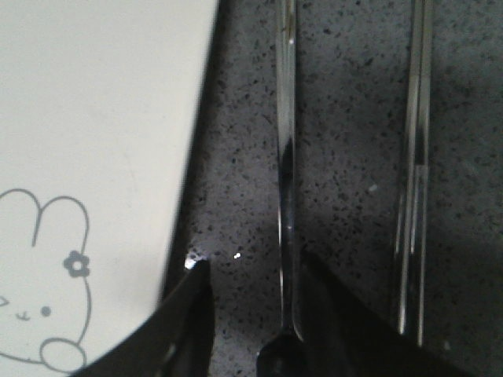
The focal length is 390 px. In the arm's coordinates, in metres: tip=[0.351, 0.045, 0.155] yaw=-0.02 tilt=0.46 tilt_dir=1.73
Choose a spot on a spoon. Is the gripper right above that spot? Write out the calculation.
Spoon: pixel (281, 357)
Where the gripper would land: (267, 266)
Error right in the image ≈ 0.006 m
Error up in the image ≈ -0.030 m
Image right, in the arm's axes = (cos(yaw), sin(yaw)) = (cos(-0.02), sin(-0.02)) = (1.000, -0.020)
Image up, in the arm's axes = (-sin(yaw), cos(yaw)) = (0.020, 1.000)
Move = error right · image right + error up · image up = 0.006 · (1.000, -0.020) + (-0.030) · (0.020, 1.000) = (0.005, -0.030) m
New position = tip + move = (0.351, 0.045) + (0.005, -0.030) = (0.356, 0.015) m
Length of the move = √(0.005² + (-0.030)²) = 0.030 m
Lined up (within 0.02 m)? 0.030 ≥ 0.02, so no
